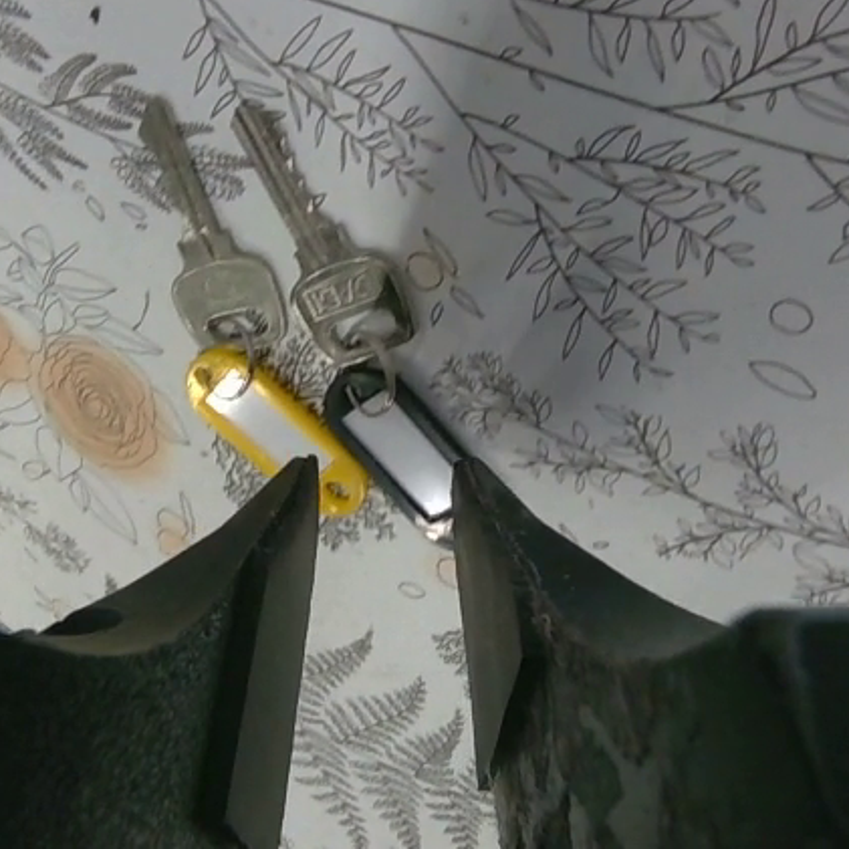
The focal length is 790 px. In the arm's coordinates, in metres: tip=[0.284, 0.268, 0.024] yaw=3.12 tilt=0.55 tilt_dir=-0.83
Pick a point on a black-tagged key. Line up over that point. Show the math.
Black-tagged key: at (404, 446)
Spot straight below the gripper: (417, 431)
Gap right in the image ≈ -0.003 m
Gap up in the image ≈ -0.005 m
Image right, in the arm's axes = (cos(yaw), sin(yaw)) = (cos(3.12), sin(3.12)) = (-1.000, 0.022)
Image up, in the arm's axes = (-sin(yaw), cos(yaw)) = (-0.022, -1.000)
Move = gap right × image right + gap up × image up = -0.003 × (-1.000, 0.022) + (-0.005) × (-0.022, -1.000) = (0.003, 0.005) m
Target = tip + move = (0.284, 0.268) + (0.003, 0.005) = (0.287, 0.273) m
Length of the move = √(0.003² + 0.005²) = 0.006 m
Lined up before moving (within 0.02 m)? 0.006 < 0.02, so yes
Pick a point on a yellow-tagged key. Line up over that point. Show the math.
Yellow-tagged key: at (259, 416)
Spot straight below the gripper: (417, 431)
Gap right in the image ≈ -0.036 m
Gap up in the image ≈ -0.003 m
Image right, in the arm's axes = (cos(yaw), sin(yaw)) = (cos(3.12), sin(3.12)) = (-1.000, 0.022)
Image up, in the arm's axes = (-sin(yaw), cos(yaw)) = (-0.022, -1.000)
Move = gap right × image right + gap up × image up = -0.036 × (-1.000, 0.022) + (-0.003) × (-0.022, -1.000) = (0.036, 0.002) m
Target = tip + move = (0.284, 0.268) + (0.036, 0.002) = (0.320, 0.270) m
Length of the move = √(0.036² + 0.002²) = 0.036 m
Lined up before moving (within 0.02 m)? 0.036 ≥ 0.02, so no
